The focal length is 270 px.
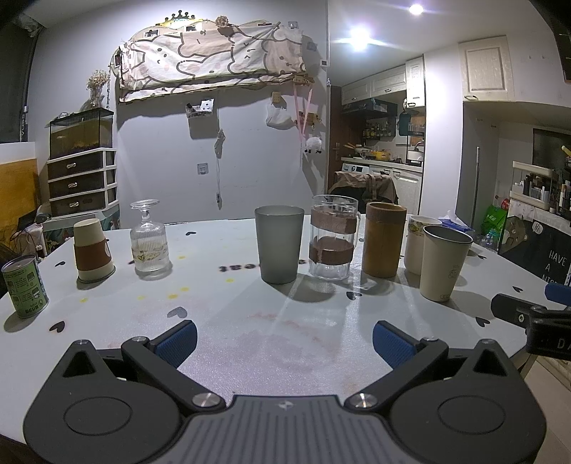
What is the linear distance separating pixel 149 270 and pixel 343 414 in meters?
0.466

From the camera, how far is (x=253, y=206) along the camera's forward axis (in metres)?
1.374

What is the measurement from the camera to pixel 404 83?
75.98 inches

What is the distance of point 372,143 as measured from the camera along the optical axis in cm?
325.5

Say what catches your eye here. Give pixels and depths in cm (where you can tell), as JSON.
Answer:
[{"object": "white table", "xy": [271, 343], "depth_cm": 28.8}, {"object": "brown sleeve", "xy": [93, 250], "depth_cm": 38.5}, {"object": "grey tumbler", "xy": [279, 245], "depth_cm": 39.1}, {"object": "white cup", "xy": [416, 243], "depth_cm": 42.8}, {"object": "cream metal cup", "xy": [444, 262], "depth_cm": 33.4}, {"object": "green can", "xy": [25, 286]}]

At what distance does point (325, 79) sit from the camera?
1.181 m

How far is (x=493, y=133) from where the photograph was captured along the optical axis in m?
1.448

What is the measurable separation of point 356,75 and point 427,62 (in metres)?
1.165

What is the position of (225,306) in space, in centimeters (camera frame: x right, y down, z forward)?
(-8.0, 6.2, 35.3)

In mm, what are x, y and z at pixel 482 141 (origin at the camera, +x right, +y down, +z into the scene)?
(1506, -910, 1457)

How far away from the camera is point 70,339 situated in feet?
0.814

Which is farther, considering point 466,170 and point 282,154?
point 466,170

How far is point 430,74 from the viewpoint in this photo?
152.2cm

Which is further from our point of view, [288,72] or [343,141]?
[343,141]

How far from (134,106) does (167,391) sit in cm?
143.2

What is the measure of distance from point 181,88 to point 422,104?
74.36 inches

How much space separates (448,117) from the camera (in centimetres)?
150.7

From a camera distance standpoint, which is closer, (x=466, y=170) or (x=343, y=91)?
(x=466, y=170)
